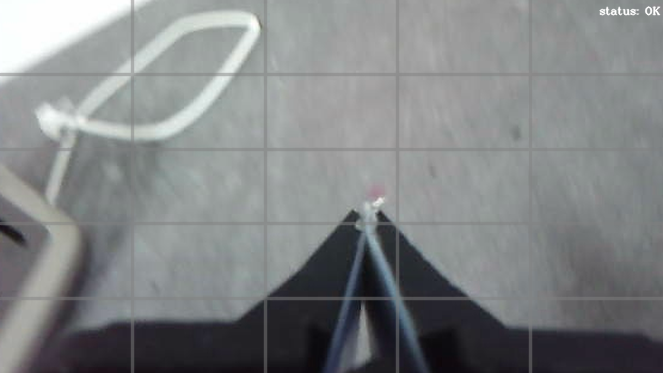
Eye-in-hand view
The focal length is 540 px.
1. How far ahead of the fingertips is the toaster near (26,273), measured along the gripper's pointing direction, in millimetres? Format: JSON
{"value_mm": 163}
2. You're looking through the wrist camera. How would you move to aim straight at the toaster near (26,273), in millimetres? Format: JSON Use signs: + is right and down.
{"right_mm": -216, "down_mm": 139}
